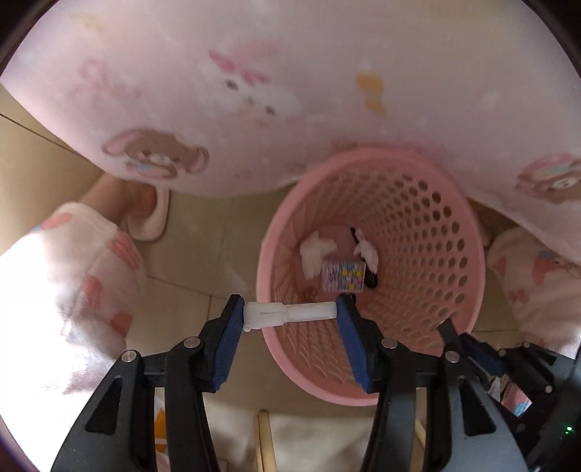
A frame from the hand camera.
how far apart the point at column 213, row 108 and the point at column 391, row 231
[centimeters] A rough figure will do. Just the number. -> 30
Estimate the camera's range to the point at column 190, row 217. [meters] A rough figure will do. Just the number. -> 0.38
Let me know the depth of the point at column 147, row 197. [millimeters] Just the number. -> 324
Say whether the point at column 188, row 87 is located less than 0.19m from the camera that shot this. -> Yes.
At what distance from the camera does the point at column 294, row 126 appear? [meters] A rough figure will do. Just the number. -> 0.15
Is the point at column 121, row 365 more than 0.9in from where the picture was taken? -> Yes.
